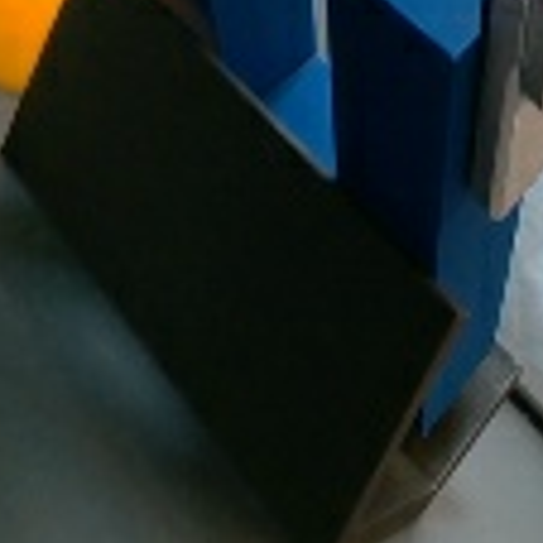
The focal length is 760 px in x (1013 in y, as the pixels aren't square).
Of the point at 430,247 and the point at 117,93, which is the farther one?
the point at 117,93

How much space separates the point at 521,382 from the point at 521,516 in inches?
4.66

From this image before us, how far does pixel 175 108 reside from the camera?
177mm

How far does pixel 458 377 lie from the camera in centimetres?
18.5

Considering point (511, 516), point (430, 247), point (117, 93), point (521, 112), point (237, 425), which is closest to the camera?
point (521, 112)

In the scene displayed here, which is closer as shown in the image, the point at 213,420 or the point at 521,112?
the point at 521,112

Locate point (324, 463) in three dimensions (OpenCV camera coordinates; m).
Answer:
(0.011, 0.029, 0.153)

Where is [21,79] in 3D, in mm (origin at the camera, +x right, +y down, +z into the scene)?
(-76, -44, 244)

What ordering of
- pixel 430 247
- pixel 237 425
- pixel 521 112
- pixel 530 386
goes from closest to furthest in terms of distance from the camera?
pixel 521 112, pixel 430 247, pixel 237 425, pixel 530 386

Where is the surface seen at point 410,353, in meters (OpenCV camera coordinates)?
(0.027, 0.012, 0.144)

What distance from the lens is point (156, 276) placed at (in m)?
0.177

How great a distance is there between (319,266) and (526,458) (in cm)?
18.6

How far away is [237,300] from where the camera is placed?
0.542 feet

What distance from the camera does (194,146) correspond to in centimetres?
17.3

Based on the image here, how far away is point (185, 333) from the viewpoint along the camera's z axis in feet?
0.565

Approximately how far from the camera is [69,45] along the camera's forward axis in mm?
195

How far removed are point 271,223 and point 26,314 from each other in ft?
0.164

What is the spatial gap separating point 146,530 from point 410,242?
6.2 cm

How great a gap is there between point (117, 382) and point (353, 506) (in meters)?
0.051

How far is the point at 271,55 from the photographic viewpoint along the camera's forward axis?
0.640 feet

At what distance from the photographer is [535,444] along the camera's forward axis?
329mm

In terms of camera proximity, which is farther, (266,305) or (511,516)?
(511,516)

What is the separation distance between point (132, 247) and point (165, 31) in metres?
0.038
